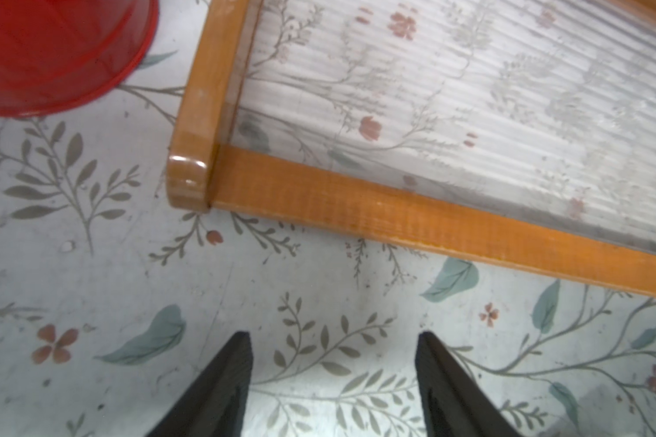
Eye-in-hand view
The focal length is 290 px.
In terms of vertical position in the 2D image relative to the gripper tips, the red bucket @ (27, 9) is further up.
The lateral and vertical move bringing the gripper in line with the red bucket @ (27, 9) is 0.077 m to the left and 0.091 m up.
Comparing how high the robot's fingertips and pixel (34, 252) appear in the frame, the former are lower.
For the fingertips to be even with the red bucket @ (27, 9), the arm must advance 0.022 m.
